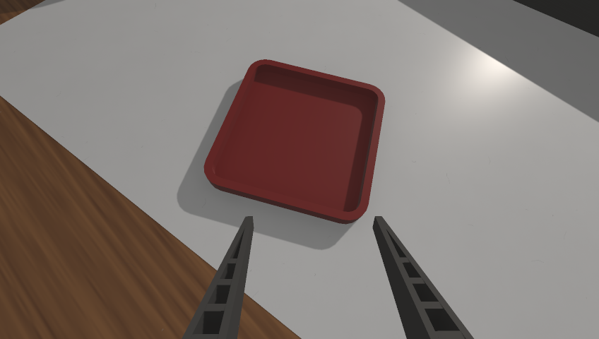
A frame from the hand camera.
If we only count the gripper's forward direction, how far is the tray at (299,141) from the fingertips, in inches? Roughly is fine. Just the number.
4

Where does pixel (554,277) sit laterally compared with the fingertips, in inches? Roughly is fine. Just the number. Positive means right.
+7

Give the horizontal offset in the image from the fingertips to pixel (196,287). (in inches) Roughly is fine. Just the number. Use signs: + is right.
-3

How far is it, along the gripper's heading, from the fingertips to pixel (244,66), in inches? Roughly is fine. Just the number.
7

